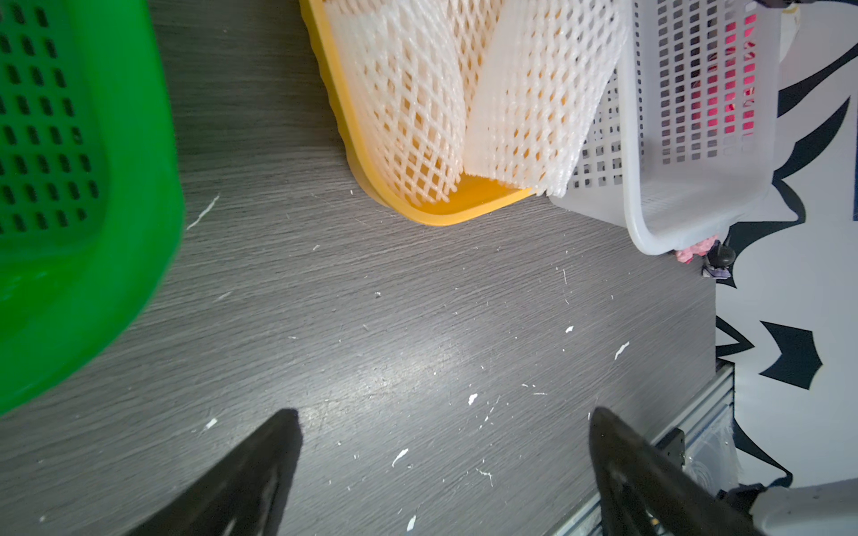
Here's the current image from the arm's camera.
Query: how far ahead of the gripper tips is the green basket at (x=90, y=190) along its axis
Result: 8.0 cm.
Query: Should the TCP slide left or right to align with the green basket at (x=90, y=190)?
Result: Left.
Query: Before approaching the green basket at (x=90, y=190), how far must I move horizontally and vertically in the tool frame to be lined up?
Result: Left 16.6 cm, up 5.0 cm.
